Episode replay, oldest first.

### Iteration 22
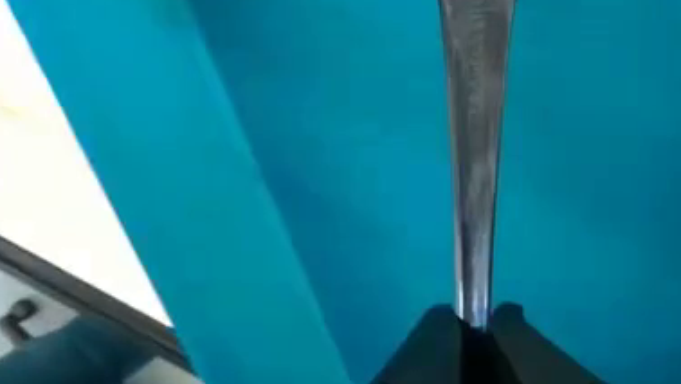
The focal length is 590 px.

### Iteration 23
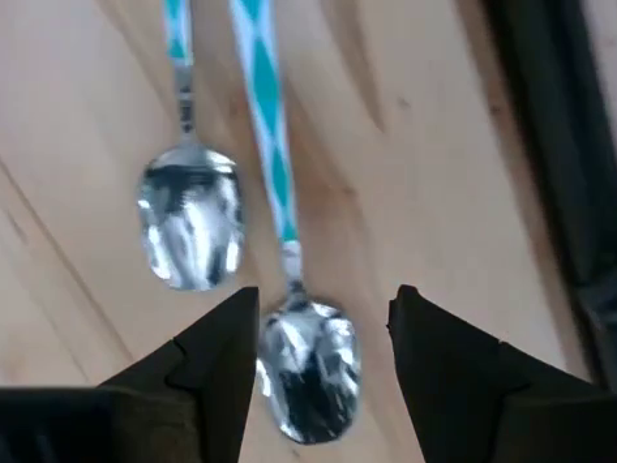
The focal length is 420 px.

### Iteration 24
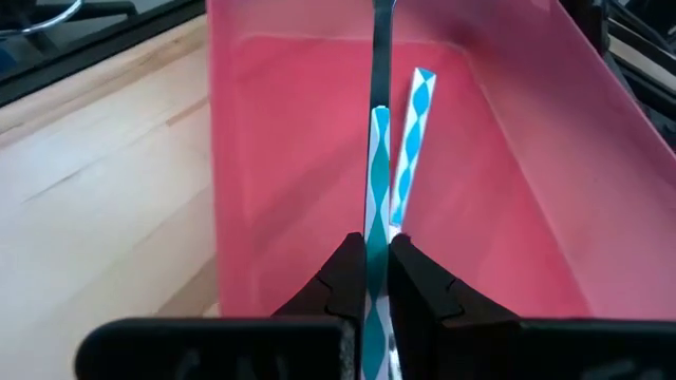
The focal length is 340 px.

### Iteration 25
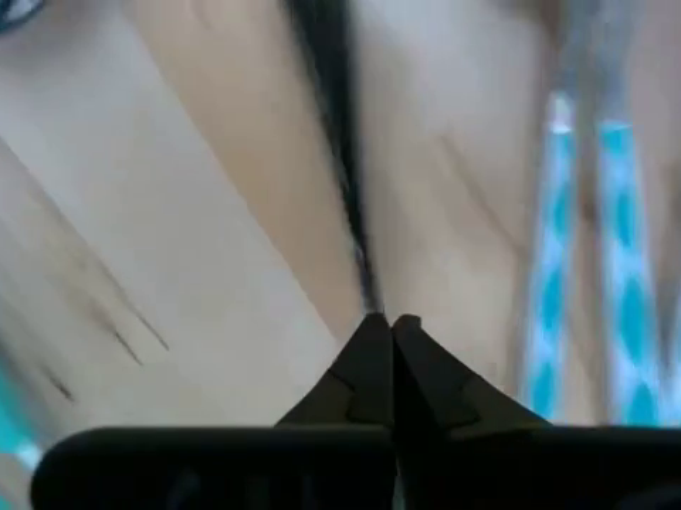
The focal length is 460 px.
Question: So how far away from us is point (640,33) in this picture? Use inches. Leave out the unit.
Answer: 4.2

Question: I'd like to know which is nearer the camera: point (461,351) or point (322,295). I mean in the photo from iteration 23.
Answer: point (461,351)

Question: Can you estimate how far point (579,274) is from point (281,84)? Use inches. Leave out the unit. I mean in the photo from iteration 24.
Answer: 7.7

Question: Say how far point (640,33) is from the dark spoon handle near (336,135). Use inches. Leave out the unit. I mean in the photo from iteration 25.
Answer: 3.0

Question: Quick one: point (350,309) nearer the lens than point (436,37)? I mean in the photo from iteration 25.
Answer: No.

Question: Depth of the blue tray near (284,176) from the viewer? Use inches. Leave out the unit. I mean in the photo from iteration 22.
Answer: 9.4

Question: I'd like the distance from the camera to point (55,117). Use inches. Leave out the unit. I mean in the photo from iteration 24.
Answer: 6.4

